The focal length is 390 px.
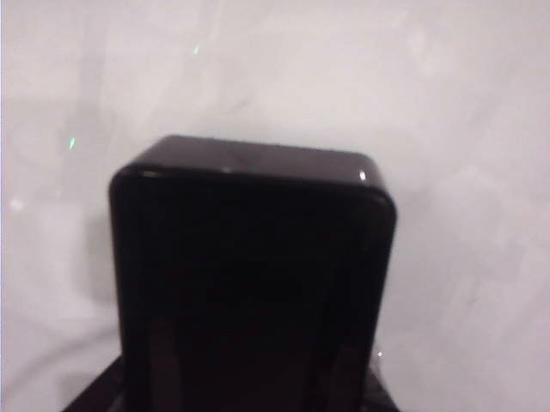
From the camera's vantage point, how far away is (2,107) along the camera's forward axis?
0.11 m

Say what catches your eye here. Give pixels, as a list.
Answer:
- eraser [253, 284]
